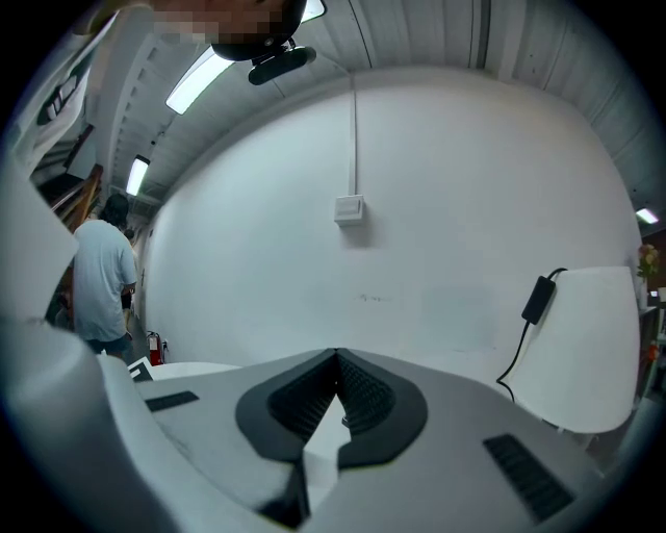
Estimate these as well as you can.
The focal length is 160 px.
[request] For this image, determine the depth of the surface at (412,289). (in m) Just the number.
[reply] 0.395
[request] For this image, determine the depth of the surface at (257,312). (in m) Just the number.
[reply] 0.574
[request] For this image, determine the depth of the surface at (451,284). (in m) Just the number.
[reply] 0.360
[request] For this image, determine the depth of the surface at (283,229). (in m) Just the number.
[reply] 0.596
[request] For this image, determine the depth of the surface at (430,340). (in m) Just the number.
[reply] 0.355
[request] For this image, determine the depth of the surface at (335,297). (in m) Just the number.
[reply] 0.470
